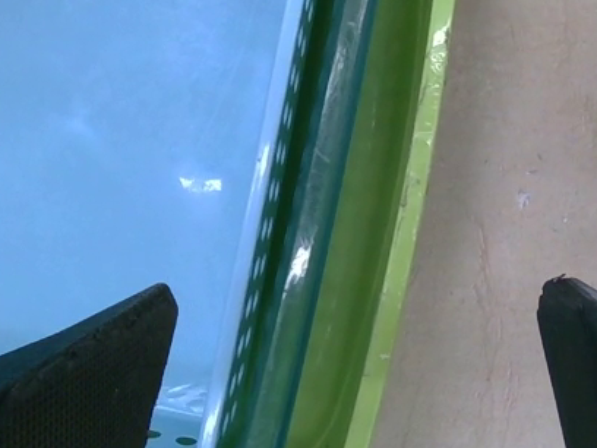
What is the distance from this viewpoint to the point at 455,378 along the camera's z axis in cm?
28.8

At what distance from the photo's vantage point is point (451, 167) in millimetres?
296

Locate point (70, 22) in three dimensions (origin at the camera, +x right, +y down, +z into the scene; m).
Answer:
(-0.099, -0.089, 0.292)

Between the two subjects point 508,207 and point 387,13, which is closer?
point 387,13

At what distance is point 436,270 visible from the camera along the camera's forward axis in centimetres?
29.3

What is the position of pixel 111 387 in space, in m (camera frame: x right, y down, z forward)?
(-0.033, 0.029, 0.121)

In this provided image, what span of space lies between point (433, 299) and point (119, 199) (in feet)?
0.48

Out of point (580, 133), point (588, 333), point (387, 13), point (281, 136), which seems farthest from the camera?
point (580, 133)

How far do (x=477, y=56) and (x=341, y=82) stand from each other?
122 mm

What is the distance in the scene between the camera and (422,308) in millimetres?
293

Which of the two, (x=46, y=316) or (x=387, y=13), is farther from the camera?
(x=46, y=316)

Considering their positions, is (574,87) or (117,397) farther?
(574,87)

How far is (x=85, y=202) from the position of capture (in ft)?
0.96

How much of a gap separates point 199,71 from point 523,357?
0.20 metres

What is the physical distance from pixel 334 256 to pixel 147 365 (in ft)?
0.33

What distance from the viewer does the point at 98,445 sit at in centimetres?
11.7

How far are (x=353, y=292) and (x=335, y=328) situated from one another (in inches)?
0.57

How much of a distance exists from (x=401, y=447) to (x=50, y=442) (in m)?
0.22

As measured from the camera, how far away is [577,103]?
11.29 inches

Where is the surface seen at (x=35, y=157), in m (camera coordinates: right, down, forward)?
(-0.113, -0.030, 0.294)

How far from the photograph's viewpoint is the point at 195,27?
0.927 feet

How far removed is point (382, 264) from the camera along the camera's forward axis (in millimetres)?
221

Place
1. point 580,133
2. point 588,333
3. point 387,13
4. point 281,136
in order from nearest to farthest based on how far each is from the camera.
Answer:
point 588,333 < point 281,136 < point 387,13 < point 580,133
